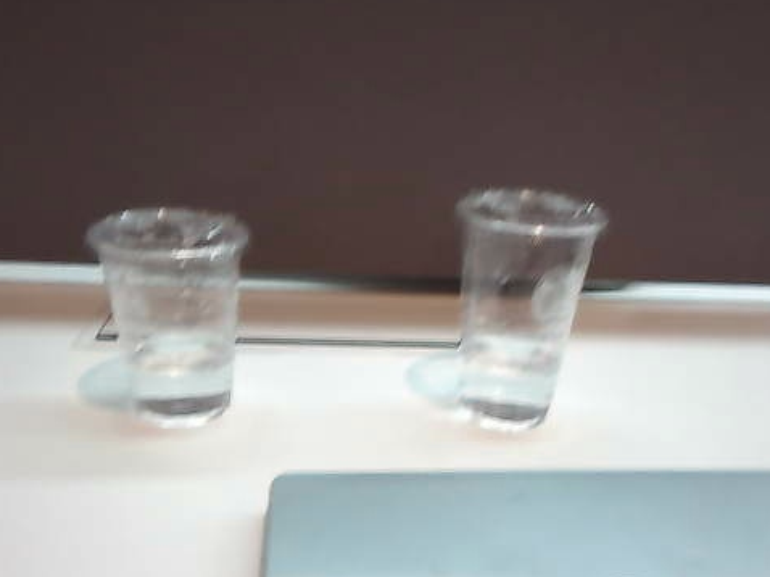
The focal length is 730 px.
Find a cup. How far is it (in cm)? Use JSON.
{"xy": [171, 260], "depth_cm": 42.0}
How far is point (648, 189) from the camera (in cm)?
70.4
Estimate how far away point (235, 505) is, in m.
0.405
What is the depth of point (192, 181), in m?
0.668
